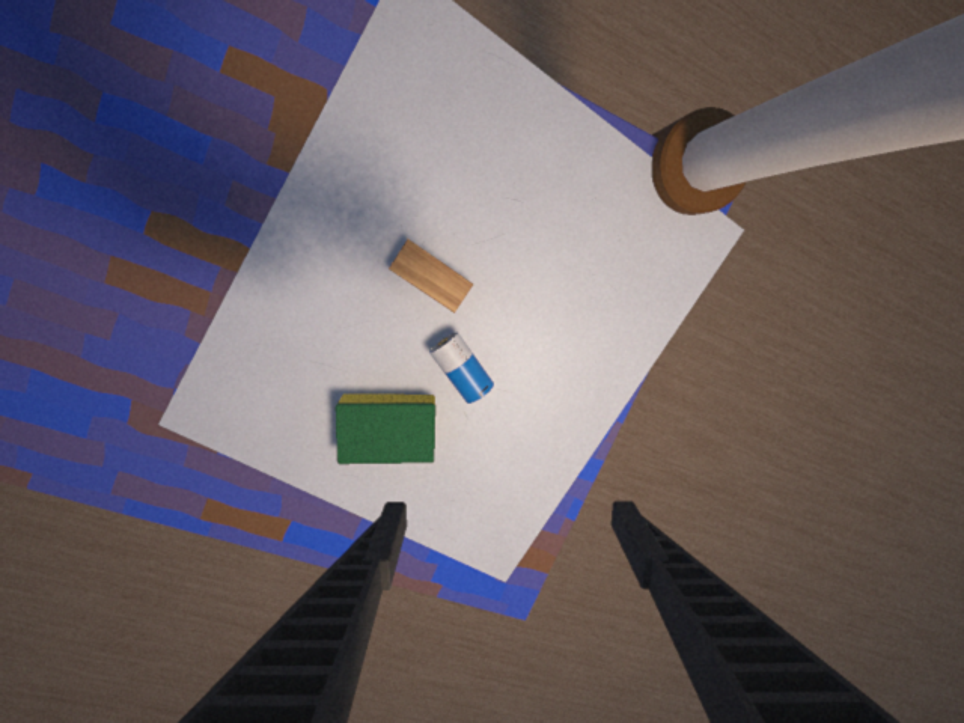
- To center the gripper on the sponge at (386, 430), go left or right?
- Left.
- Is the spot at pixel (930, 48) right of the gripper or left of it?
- Right.
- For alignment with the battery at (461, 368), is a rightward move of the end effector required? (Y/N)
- N.
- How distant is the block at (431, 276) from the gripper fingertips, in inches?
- 10.6 in.
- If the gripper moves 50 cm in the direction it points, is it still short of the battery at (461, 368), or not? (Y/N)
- N.
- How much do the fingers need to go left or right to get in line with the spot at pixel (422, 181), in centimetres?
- 6.1 cm left.
